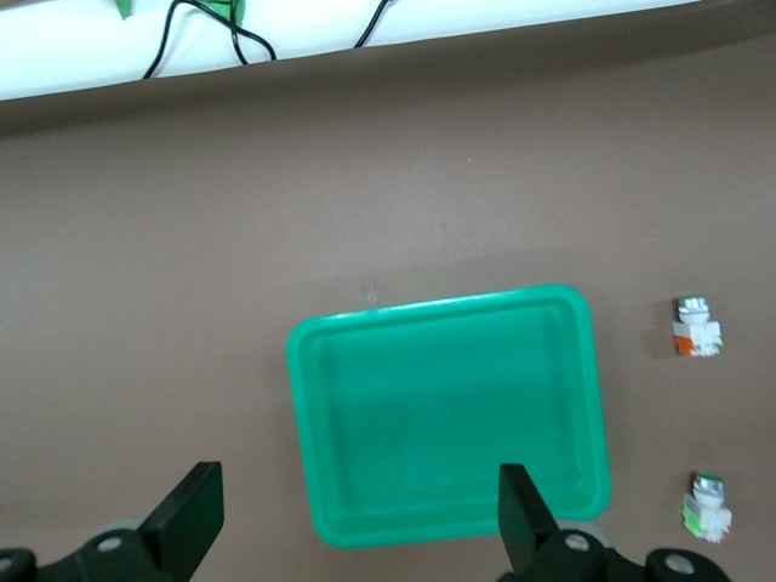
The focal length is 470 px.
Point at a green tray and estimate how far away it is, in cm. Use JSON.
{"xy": [418, 397], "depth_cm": 54.3}
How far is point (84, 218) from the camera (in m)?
0.557
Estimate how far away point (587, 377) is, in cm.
50.2
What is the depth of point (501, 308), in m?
0.525
